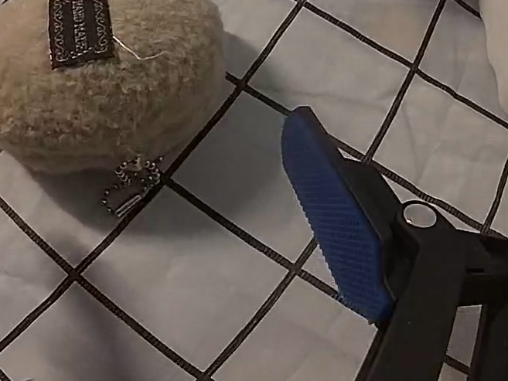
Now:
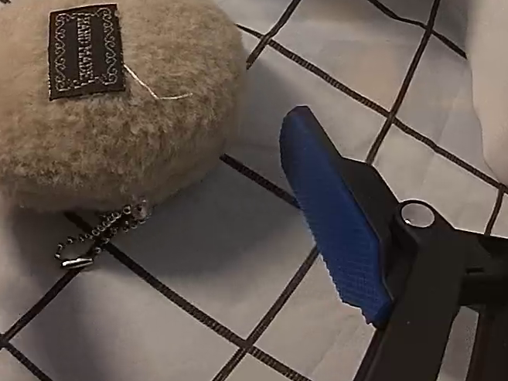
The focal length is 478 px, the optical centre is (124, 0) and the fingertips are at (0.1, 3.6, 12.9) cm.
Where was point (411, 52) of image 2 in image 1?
[431, 11]
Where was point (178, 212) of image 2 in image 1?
[218, 144]
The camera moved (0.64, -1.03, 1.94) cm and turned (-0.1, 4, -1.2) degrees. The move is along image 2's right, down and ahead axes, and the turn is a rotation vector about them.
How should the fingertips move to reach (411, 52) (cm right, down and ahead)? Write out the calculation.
In image 1: (431, 11)
Lens distortion: too large to triangulate
Depth: about 13.1 cm
Right of the camera: about 9.1 cm
Down from the camera: about 1.6 cm
From the fingertips = (right, down, depth) - fingertips = (9.1, 1.6, 13.1) - (0.1, 3.6, 12.9) = (9.0, -2.0, 0.2) cm
Is that point where the fingertips would close? no
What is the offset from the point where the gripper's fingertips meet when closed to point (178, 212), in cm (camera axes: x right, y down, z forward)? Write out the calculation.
In image 1: (218, 144)
Lens distortion: too large to triangulate
Depth: about 11.0 cm
Right of the camera: about 1.4 cm
Down from the camera: about 5.3 cm
From the fingertips = (right, down, depth) - fingertips = (1.4, 5.3, 11.0) - (0.1, 3.6, 12.9) = (1.3, 1.7, -1.9) cm
Is that point where the fingertips would close? maybe
